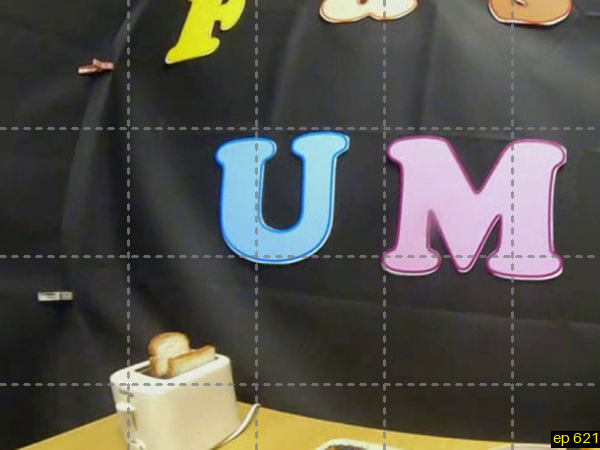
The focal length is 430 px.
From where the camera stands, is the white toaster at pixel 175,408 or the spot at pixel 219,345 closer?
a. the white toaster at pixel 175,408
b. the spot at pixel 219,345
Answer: a. the white toaster at pixel 175,408
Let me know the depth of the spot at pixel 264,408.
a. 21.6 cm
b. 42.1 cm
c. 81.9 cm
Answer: c. 81.9 cm
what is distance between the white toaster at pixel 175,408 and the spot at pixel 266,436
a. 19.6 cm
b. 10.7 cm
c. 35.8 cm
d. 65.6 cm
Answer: a. 19.6 cm
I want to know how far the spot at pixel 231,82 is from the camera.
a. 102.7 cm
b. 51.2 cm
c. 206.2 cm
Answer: a. 102.7 cm
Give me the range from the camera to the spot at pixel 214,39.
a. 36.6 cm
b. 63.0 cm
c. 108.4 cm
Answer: c. 108.4 cm
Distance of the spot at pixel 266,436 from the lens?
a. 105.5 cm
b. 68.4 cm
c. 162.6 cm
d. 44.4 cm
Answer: b. 68.4 cm
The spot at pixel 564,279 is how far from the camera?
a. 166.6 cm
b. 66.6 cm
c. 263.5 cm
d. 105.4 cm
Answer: b. 66.6 cm
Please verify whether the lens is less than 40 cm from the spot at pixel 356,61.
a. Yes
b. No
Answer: b. No
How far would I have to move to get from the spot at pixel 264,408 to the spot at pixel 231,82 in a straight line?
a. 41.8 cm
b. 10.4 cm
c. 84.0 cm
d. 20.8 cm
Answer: c. 84.0 cm
